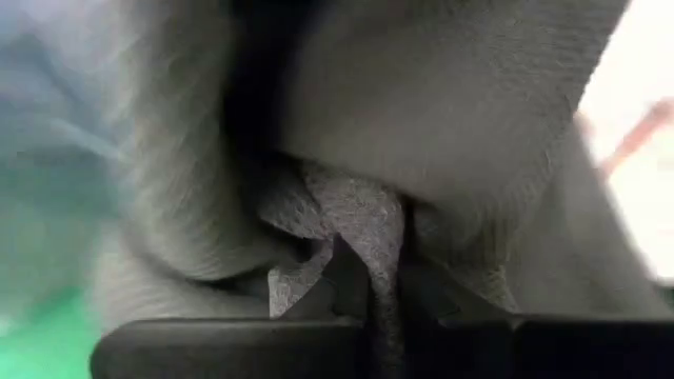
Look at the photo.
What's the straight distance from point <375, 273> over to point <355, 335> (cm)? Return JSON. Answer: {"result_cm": 4.8}
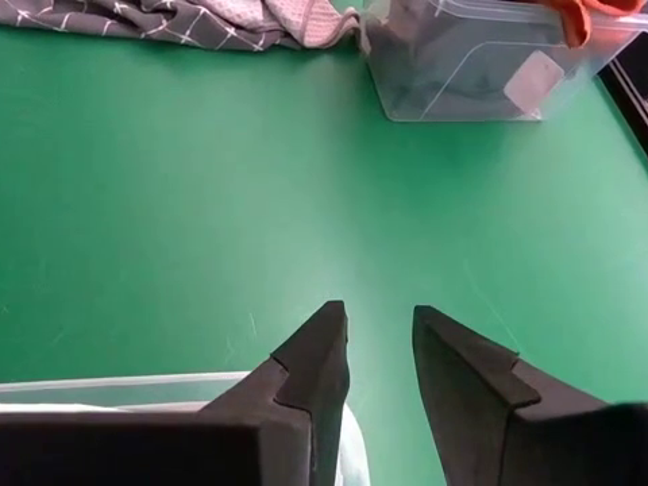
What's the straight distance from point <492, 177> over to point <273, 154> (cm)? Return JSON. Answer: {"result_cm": 23.2}
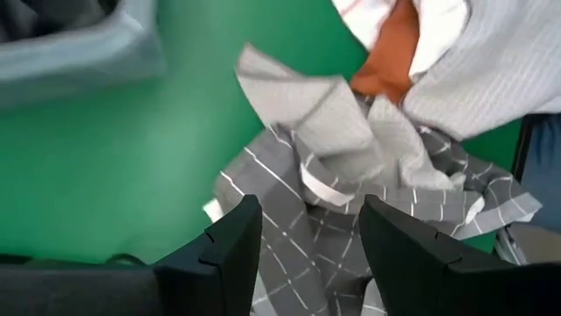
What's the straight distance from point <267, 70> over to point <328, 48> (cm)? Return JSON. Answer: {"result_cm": 7.4}
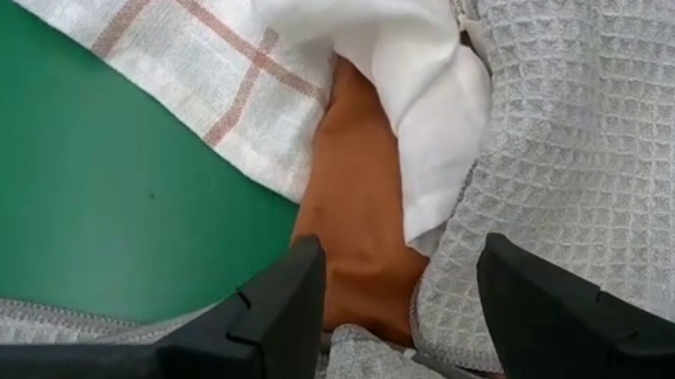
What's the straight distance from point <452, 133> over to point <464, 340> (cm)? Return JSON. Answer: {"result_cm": 7.8}
